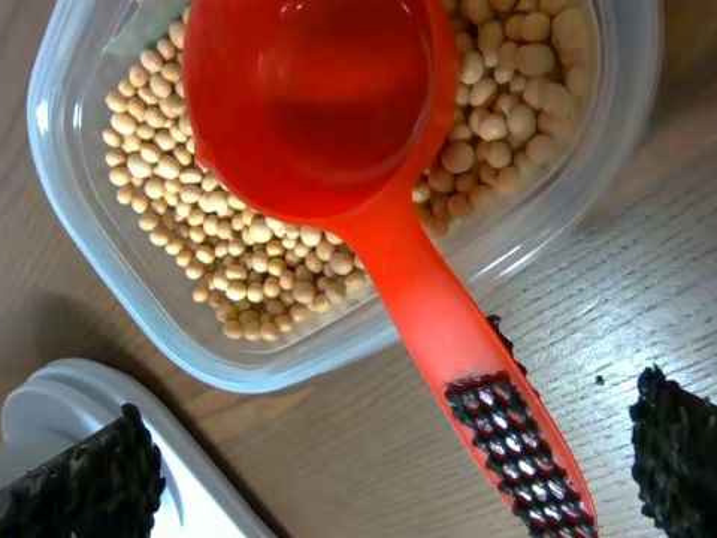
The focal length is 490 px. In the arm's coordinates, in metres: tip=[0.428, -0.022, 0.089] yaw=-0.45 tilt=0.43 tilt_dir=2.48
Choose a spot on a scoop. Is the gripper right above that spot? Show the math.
Scoop: pixel (320, 76)
Spot straight below the gripper: (414, 388)
Error right in the picture ≈ -0.038 m
Error up in the picture ≈ 0.068 m
Picture right, in the arm's axes = (cos(yaw), sin(yaw)) = (cos(-0.45), sin(-0.45)) = (0.900, -0.435)
Picture up, in the arm's axes = (-sin(yaw), cos(yaw)) = (0.435, 0.900)
Move = error right × picture right + error up × picture up = -0.038 × (0.900, -0.435) + 0.068 × (0.435, 0.900) = (-0.005, 0.078) m
Goal = tip + move = (0.428, -0.022) + (-0.005, 0.078) = (0.423, 0.056) m
Distance to move = √((-0.005)² + 0.078²) = 0.078 m
Lined up (within 0.02 m)? 0.078 ≥ 0.02, so no
